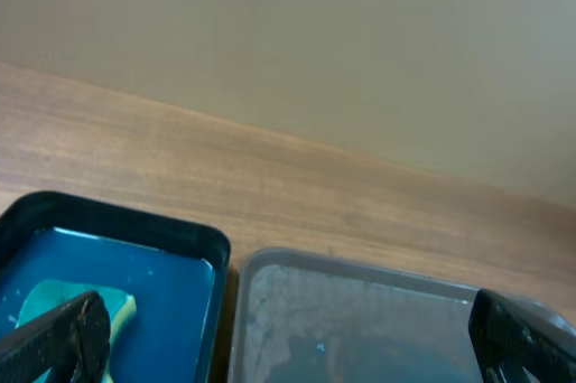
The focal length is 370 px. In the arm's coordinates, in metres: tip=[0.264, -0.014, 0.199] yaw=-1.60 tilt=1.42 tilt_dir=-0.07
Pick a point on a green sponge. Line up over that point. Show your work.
Green sponge: pixel (54, 291)
Where the gripper would land: below the image
Error right in the image: about -0.122 m
Error up in the image: about 0.105 m
Image right, in the arm's axes = (cos(yaw), sin(yaw)) = (cos(-1.60), sin(-1.60)) = (-0.029, -1.000)
Image up, in the arm's axes = (-sin(yaw), cos(yaw)) = (1.000, -0.029)
Move = error right * image right + error up * image up = -0.122 * (-0.029, -1.000) + 0.105 * (1.000, -0.029) = (0.109, 0.119) m
Target = tip + move = (0.264, -0.014) + (0.109, 0.119) = (0.373, 0.105) m
Length of the move = sqrt(0.109^2 + 0.119^2) = 0.161 m
Lined up before the move (within 0.02 m)? 0.161 >= 0.02, so no
